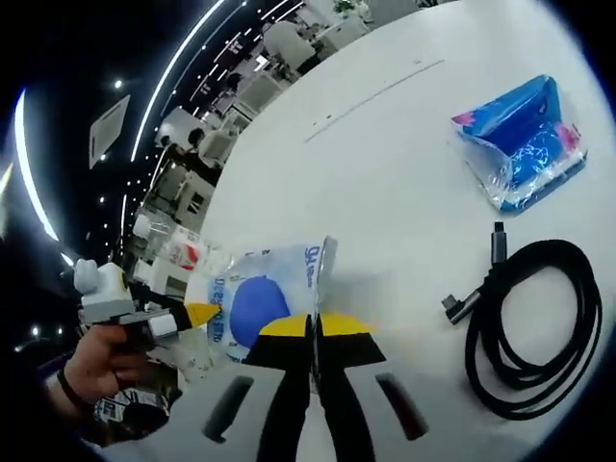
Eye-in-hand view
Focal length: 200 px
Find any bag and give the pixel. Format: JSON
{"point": [260, 298]}

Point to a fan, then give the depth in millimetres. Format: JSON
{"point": null, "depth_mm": null}

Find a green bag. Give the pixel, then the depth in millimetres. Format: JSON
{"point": null, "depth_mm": null}

